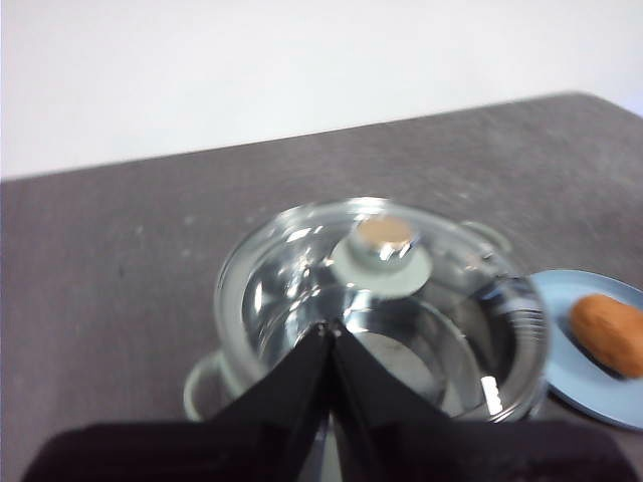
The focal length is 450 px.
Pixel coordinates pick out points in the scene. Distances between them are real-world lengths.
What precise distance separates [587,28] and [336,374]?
107.7cm

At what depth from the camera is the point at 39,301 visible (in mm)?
506

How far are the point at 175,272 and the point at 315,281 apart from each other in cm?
22.8

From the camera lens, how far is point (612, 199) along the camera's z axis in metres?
0.715

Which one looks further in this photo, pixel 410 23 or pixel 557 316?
pixel 410 23

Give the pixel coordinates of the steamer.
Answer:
[302,332]

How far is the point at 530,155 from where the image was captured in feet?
2.684

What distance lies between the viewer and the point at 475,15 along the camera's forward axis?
2.668ft

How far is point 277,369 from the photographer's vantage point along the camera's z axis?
0.098 m

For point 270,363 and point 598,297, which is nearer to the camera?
point 270,363

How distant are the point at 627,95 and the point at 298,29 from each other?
2.892 feet

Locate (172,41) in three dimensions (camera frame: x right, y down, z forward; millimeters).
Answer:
(-227, -290, 665)

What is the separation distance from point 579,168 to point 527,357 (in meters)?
0.592

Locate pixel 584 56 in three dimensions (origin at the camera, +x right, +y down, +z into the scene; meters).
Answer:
(0.543, -0.394, 0.976)

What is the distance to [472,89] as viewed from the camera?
3.050ft

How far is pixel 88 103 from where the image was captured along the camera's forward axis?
2.211 feet

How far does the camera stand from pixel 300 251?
15.89 inches

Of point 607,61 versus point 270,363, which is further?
point 607,61
